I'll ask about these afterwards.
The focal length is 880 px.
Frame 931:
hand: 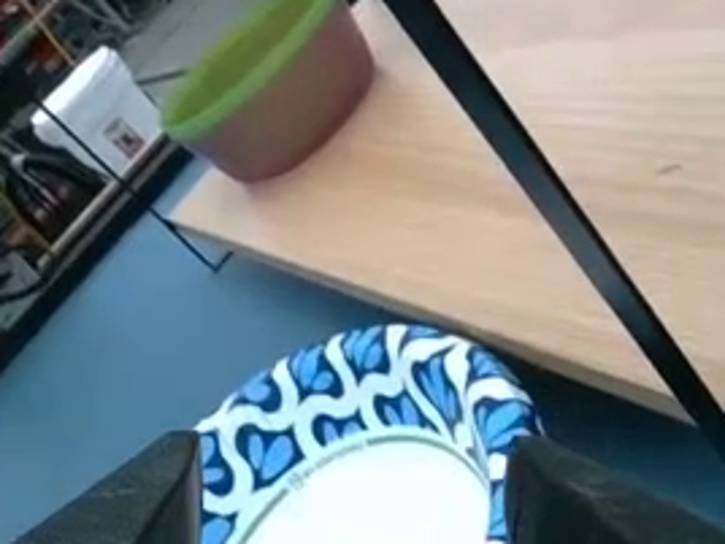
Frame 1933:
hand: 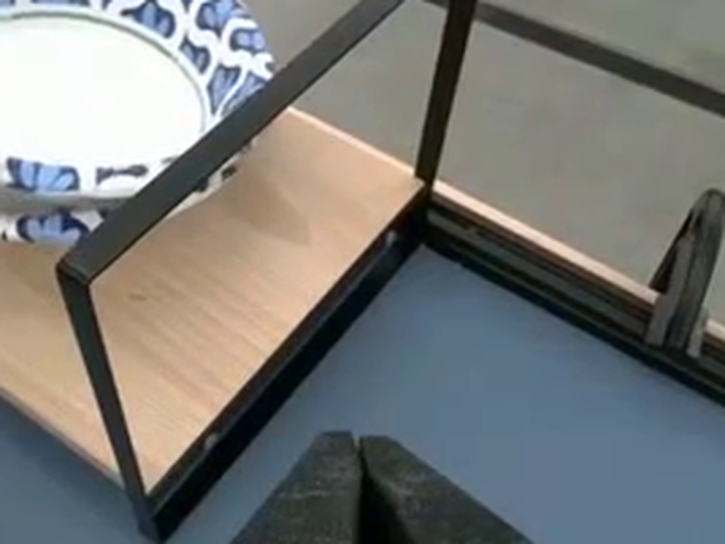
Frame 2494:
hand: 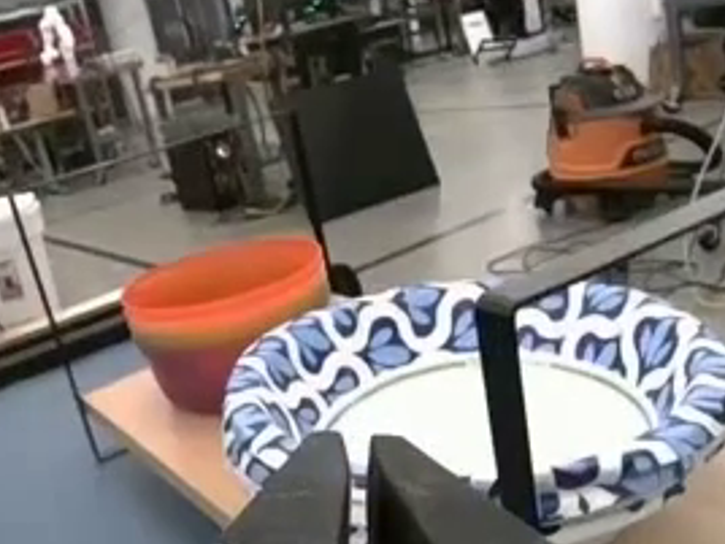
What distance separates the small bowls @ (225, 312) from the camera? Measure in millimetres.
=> 480 millimeters.
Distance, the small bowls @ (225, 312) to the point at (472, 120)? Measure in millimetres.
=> 4427 millimeters.
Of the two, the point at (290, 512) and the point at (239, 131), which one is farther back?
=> The point at (239, 131).
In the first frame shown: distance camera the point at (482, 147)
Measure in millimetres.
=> 356 millimeters.
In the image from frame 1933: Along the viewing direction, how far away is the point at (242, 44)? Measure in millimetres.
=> 414 millimeters.
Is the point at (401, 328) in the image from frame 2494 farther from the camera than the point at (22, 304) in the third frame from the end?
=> No.
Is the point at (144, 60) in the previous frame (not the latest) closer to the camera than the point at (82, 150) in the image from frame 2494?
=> Yes.
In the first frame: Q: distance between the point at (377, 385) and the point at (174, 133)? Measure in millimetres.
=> 230 millimeters.
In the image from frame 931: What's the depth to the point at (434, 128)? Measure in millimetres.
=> 394 millimeters.
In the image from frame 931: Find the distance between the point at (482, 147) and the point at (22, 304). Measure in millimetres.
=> 521 millimeters.
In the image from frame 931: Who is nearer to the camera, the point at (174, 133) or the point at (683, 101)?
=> The point at (683, 101).
